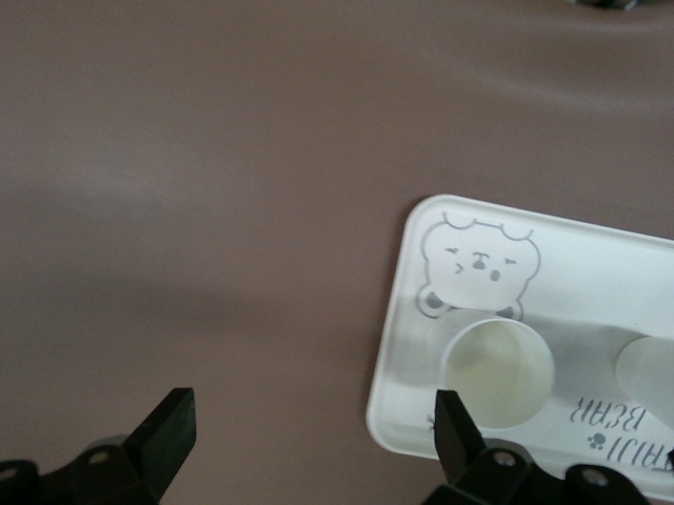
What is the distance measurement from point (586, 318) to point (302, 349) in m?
0.246

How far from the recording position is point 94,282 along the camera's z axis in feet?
1.116

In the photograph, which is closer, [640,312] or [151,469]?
[151,469]

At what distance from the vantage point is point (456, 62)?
0.336 meters

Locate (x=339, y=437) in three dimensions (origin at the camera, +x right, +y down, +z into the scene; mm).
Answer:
(-1, 157, 353)

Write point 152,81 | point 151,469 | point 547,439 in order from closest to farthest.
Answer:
point 151,469 < point 152,81 < point 547,439

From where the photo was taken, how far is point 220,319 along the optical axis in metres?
0.345

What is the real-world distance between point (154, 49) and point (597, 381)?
1.539ft

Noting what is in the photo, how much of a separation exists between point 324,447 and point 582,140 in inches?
13.52

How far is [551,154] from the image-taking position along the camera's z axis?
34.2 cm

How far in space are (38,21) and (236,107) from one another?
0.561ft

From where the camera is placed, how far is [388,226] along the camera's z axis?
343mm

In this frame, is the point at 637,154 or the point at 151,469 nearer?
the point at 151,469

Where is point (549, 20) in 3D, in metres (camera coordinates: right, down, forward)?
(0.173, -0.197, 0.336)

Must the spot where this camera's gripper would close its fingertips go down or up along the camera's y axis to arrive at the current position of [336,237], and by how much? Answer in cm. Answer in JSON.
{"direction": "up", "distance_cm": 7.9}

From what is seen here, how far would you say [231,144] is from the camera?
336 mm

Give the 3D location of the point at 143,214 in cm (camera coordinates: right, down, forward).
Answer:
(-16.3, -3.6, 33.8)

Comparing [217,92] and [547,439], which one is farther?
[547,439]

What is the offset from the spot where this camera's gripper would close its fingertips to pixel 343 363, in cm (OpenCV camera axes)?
(1.3, 2.9, 18.5)

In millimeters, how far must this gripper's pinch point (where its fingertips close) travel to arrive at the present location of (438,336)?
193

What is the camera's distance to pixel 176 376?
34.7 centimetres

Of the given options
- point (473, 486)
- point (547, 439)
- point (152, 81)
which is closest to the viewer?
point (473, 486)

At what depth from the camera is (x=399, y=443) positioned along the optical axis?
13.70 inches

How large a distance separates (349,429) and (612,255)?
0.272m

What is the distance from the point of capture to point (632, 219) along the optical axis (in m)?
0.347

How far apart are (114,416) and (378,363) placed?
0.758 ft

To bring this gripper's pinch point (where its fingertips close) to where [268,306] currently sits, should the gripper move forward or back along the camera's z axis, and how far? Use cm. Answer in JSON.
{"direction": "forward", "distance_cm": 18.1}
